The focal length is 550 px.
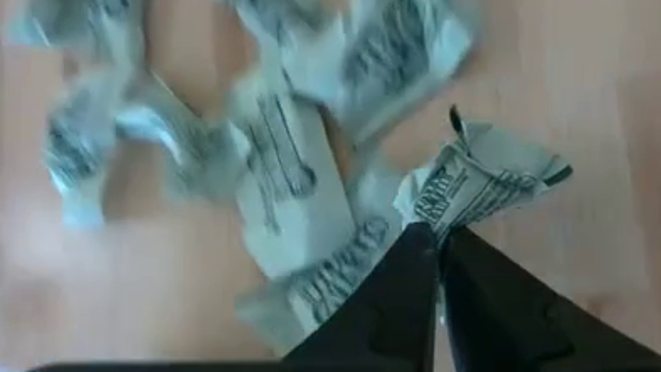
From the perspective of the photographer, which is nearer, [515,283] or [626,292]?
[515,283]

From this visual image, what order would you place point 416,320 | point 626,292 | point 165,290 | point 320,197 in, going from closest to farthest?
point 416,320 < point 626,292 < point 320,197 < point 165,290

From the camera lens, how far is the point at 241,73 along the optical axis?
0.545 feet

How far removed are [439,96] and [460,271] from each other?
0.064 meters

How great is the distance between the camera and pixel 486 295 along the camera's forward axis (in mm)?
74

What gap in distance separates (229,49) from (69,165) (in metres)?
0.061

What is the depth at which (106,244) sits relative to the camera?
0.187 meters

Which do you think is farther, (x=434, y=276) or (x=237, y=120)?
(x=237, y=120)

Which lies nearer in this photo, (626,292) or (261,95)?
(626,292)

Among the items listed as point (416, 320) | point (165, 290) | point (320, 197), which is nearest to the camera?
point (416, 320)

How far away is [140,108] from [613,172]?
5.11 inches

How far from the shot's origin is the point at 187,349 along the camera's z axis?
0.171 meters

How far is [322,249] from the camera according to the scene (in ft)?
0.455

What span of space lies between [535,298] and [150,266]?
0.445ft

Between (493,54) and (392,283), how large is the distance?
0.078 m

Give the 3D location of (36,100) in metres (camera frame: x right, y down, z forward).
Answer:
(-0.105, -0.031, 0.205)

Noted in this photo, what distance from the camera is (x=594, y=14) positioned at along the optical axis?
0.122 metres

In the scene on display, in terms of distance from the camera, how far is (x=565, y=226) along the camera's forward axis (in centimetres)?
12.4

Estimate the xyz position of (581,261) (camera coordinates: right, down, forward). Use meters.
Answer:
(0.058, 0.018, 0.122)

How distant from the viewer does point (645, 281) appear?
0.381 feet

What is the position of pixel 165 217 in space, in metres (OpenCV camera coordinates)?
(-0.051, 0.010, 0.177)

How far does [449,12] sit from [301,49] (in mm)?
39

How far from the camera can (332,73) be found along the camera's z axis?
5.40 inches
